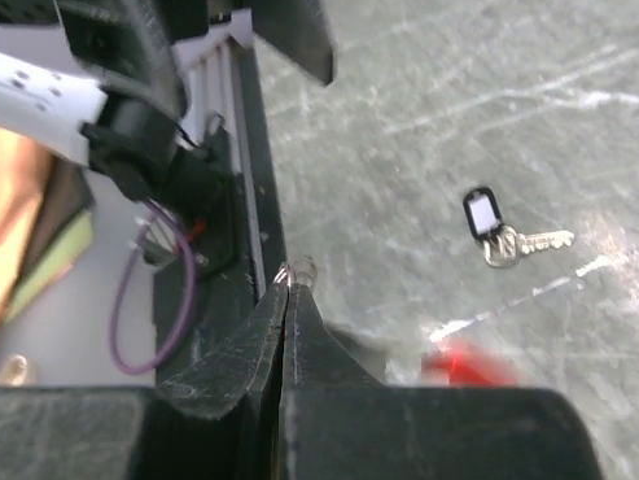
Operator: how far away is point (x=163, y=197) from the table seen at (x=506, y=234)
Measure in cm.
Robot: 31.4 cm
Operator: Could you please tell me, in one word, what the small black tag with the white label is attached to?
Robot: Key
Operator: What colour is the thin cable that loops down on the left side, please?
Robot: The looping cable is purple.
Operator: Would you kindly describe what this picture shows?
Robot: A dark gripper reaches over a grey-green, marble-patterned surface with a tagged key lying on it, a blurry red object near the gripper, and black robotic equipment with a purple cable on the left.
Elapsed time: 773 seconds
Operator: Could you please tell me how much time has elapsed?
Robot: 773 seconds
Operator: Which of these is closer to the viewer: point (x=163, y=197) or point (x=14, y=318)?
Robot: Point (x=163, y=197)
